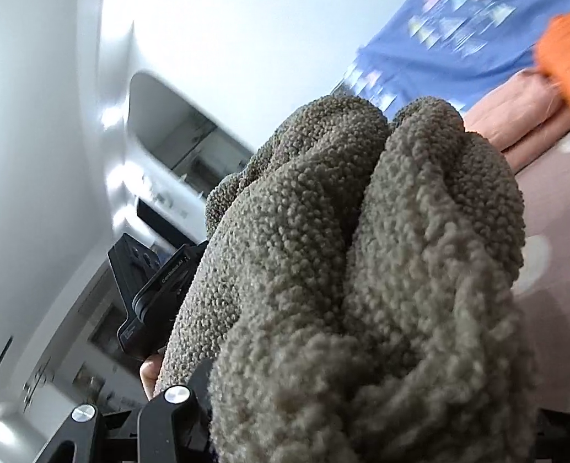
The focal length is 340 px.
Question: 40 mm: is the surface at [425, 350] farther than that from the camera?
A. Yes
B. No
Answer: A

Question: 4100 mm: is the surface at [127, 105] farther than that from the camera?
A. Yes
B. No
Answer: B

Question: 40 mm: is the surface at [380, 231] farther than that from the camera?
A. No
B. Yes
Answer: B

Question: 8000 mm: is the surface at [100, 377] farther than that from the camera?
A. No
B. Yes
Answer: A

